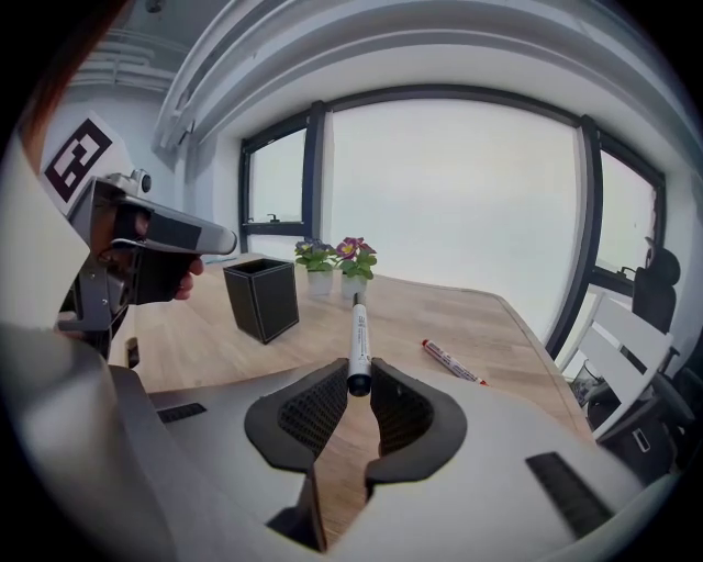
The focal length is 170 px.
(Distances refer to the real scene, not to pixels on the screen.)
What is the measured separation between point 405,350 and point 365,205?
894 mm

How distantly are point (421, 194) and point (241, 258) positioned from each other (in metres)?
1.055

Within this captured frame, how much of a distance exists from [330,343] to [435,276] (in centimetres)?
79.3

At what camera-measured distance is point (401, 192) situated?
837mm

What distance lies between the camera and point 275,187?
1.165 meters

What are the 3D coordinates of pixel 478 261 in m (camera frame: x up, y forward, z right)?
(0.094, 0.765, 0.622)

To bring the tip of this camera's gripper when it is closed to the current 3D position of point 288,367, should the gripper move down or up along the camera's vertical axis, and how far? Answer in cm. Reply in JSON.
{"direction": "down", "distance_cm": 6.8}

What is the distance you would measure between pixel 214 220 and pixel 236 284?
1517 mm

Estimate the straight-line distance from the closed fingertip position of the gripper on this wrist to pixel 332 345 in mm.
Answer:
159

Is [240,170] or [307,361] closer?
[307,361]

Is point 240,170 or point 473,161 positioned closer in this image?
point 473,161

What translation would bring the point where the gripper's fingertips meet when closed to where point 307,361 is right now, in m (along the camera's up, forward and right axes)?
(-0.064, 0.108, -0.069)

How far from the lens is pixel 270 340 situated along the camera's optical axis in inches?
9.61

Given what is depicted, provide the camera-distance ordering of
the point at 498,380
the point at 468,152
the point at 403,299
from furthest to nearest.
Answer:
the point at 468,152, the point at 403,299, the point at 498,380

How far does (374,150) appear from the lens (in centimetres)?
82.3

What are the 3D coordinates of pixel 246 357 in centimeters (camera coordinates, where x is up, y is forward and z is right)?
(-11.5, 20.4, -16.9)

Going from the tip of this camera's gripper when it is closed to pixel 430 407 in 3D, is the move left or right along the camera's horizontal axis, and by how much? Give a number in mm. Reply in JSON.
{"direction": "right", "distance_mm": 35}

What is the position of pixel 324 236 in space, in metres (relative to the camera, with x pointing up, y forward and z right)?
(0.302, 1.121, -0.251)

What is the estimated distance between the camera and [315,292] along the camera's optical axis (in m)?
0.420

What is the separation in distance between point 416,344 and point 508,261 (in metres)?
0.828

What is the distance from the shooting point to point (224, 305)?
332 mm

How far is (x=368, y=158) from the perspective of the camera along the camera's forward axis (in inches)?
33.49

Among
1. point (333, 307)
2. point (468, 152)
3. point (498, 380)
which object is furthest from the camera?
point (468, 152)

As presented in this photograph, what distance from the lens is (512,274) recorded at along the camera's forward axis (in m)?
0.698

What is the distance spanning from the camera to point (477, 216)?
0.709 m

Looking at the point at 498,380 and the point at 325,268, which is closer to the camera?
the point at 498,380

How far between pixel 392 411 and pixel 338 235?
42.43 inches
